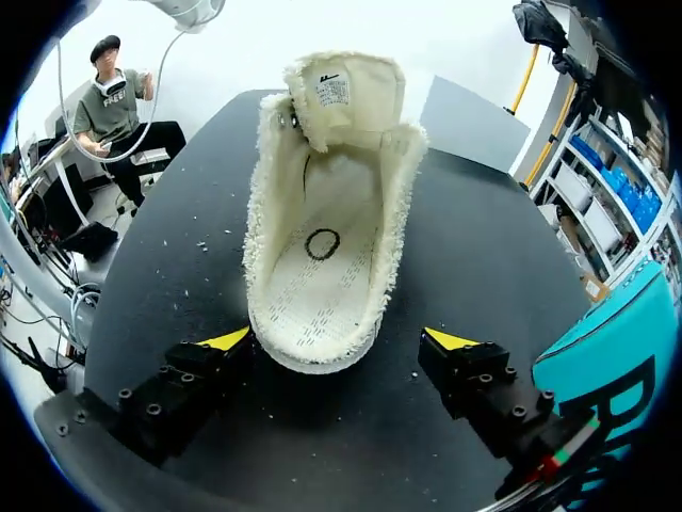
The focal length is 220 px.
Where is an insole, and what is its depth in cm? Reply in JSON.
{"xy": [315, 296], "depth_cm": 13.2}
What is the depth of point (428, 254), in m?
0.190
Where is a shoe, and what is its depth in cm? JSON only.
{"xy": [335, 173], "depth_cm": 22.3}
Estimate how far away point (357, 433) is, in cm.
9.7
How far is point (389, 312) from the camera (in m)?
0.149
